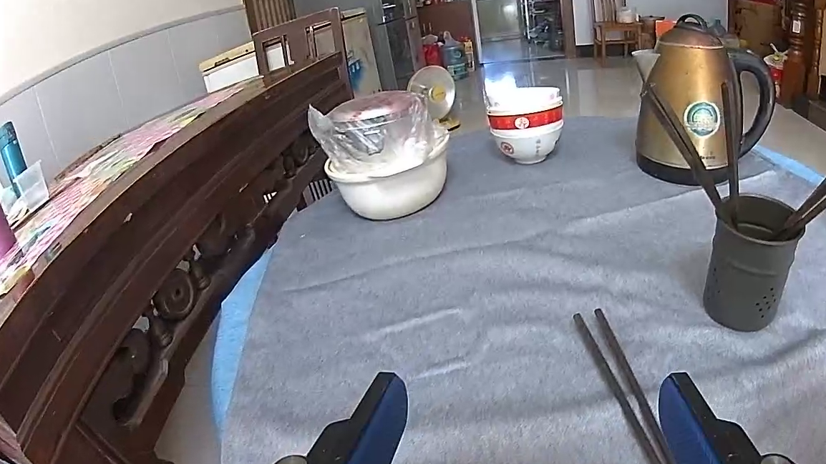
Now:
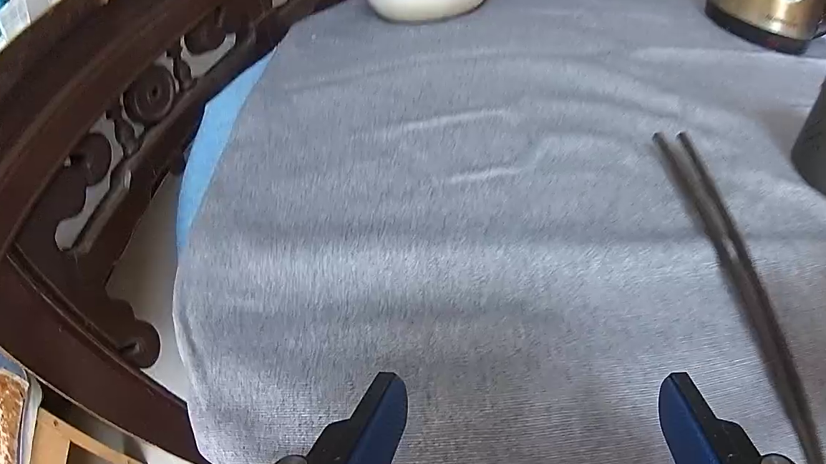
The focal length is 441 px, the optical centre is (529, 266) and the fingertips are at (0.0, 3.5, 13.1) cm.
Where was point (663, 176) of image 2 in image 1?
[583, 349]
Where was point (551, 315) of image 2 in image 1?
out of view
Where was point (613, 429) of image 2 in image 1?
out of view
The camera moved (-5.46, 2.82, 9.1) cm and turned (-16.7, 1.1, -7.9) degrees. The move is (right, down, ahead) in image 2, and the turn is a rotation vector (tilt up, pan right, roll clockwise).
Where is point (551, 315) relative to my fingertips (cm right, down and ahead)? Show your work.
In image 1: out of view, so can't triangulate
Estimated depth ≈ 21.8 cm
Right of the camera = (x - centre x) × depth / focal length = (551 - 529) × 21.8 / 441 = 1.1 cm
Down from the camera = (y - centre y) × depth / focal length = (315 - 266) × 21.8 / 441 = 2.4 cm
From the fingertips = (right, down, depth) - fingertips = (1.1, 2.4, 21.8) - (0.0, 3.5, 13.1) = (1.1, -1.1, 8.7) cm
If I closed now, would that point be between the fingertips? no
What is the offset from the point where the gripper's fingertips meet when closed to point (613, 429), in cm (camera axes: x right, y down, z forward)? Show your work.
In image 1: out of view, so can't triangulate
Estimated depth ≈ 18.2 cm
Right of the camera ≈ 3.7 cm
Down from the camera ≈ 7.2 cm
From the fingertips = (right, down, depth) - fingertips = (3.7, 7.2, 18.2) - (0.0, 3.5, 13.1) = (3.7, 3.7, 5.1) cm
If I closed now, would that point be between the fingertips? no
